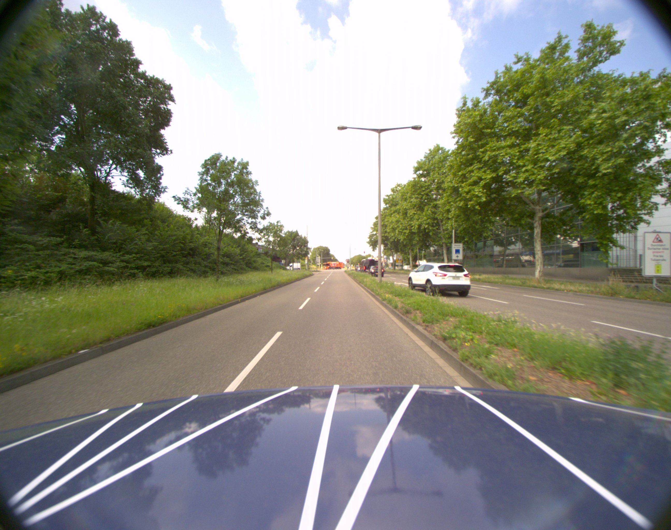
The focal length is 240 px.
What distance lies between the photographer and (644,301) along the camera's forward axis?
995 cm

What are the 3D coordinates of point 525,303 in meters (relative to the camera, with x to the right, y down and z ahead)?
(8.33, 1.58, 10.43)

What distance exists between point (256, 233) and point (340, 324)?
1393 cm

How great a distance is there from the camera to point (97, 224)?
533 inches

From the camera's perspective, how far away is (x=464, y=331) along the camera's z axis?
4.93 m

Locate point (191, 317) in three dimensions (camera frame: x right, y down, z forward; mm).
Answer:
(-4569, 1575, 7421)

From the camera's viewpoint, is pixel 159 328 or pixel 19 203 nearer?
pixel 159 328

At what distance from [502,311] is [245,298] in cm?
1090

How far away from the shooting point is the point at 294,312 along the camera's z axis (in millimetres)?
8562

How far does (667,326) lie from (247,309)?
13.3 meters

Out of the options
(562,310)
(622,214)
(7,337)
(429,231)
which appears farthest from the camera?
(429,231)

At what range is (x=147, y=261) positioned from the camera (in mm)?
14551

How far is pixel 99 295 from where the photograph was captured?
9.62 m

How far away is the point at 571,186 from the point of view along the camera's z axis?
16837 millimetres

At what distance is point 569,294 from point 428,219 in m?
17.0

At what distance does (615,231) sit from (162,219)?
3088 centimetres

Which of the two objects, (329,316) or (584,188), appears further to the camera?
(584,188)

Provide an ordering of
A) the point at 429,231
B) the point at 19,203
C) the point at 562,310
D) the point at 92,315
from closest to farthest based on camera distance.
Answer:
the point at 92,315
the point at 562,310
the point at 19,203
the point at 429,231

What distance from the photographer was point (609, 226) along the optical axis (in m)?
14.9

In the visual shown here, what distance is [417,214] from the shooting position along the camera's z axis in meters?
29.2

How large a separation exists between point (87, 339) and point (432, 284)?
432 inches

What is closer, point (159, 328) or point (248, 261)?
point (159, 328)

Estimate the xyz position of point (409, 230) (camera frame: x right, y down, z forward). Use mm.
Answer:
(8991, -4588, 28979)
